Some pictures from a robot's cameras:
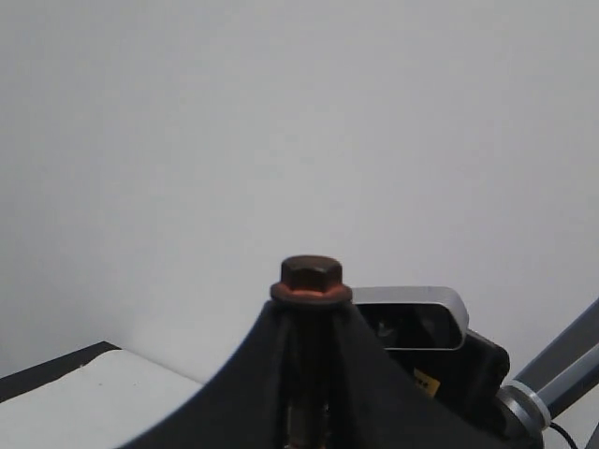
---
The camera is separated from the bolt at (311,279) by 10.6 cm.
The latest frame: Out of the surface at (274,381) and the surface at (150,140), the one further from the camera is the surface at (150,140).
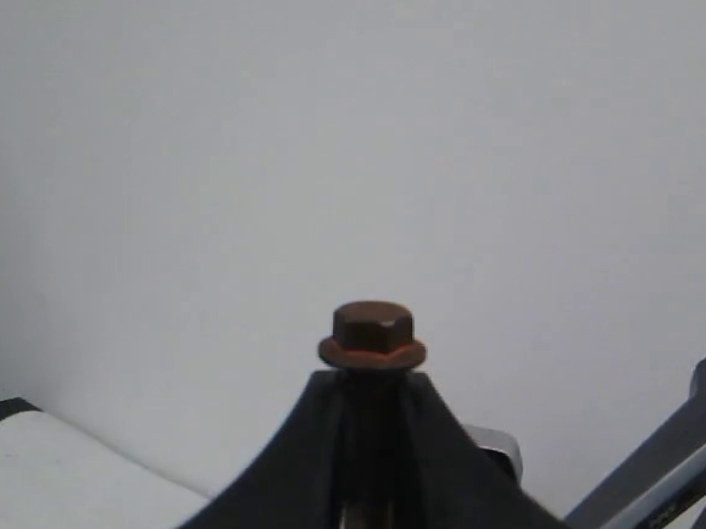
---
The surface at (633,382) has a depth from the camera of 58.5 cm.
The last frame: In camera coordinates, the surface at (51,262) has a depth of 77.3 cm.
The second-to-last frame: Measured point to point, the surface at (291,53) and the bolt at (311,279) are 58.7 cm apart.
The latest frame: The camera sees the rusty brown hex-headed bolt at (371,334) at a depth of 10.8 cm.
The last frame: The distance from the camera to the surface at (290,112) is 64.9 cm.
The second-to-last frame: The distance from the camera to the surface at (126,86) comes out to 75.1 cm.
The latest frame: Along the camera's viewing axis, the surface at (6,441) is 74.5 cm out.
